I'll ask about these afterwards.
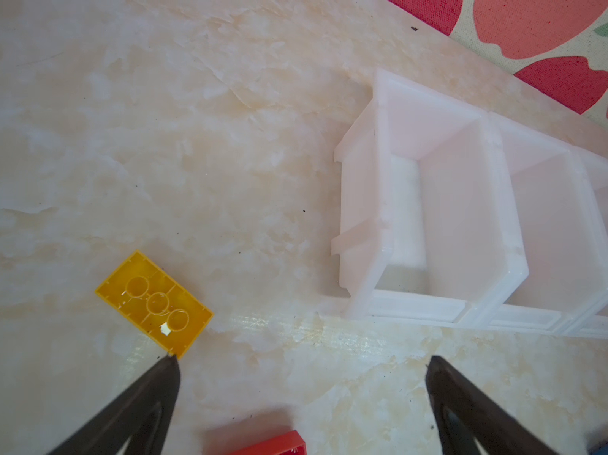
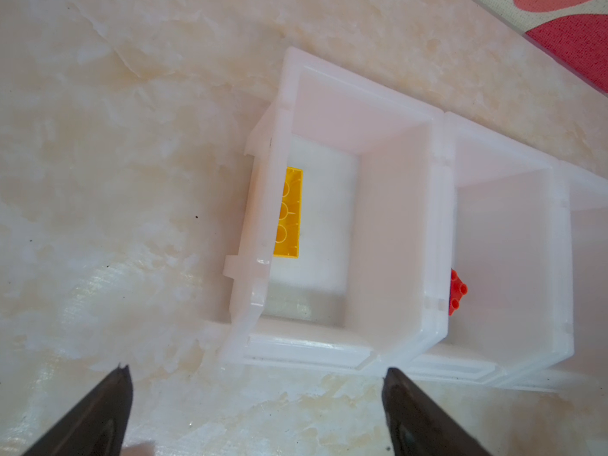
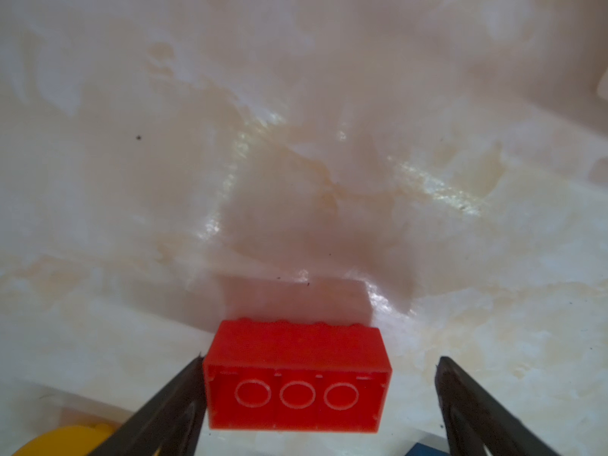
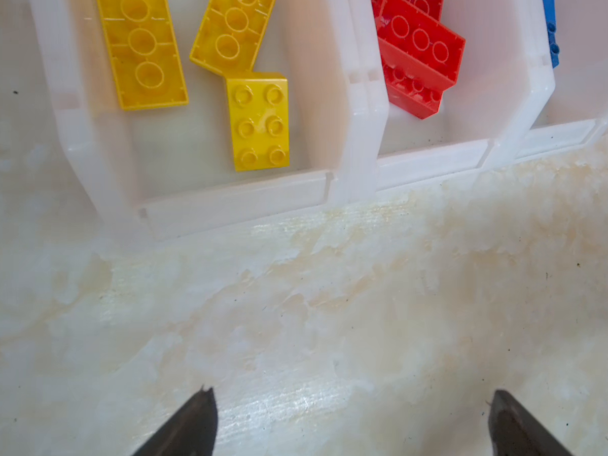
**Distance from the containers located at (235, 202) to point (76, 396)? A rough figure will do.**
0.13m.

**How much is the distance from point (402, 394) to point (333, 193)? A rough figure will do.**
0.16m.

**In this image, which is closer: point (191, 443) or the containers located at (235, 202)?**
Point (191, 443).

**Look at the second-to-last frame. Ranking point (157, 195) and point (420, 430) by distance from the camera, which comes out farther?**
Point (420, 430).

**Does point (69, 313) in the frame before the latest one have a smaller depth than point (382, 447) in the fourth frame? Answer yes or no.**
Yes.

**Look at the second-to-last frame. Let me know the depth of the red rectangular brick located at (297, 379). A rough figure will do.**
0.09m.

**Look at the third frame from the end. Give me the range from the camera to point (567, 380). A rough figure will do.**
0.31m.

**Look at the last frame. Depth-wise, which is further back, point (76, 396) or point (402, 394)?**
Point (402, 394).

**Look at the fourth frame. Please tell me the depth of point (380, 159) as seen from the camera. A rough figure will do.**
0.20m.

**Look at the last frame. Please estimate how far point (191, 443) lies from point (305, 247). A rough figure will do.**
0.15m.

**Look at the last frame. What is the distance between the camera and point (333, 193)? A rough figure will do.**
0.20m.

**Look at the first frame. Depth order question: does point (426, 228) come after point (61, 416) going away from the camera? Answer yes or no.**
Yes.

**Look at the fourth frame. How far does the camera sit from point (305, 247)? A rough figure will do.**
0.23m.

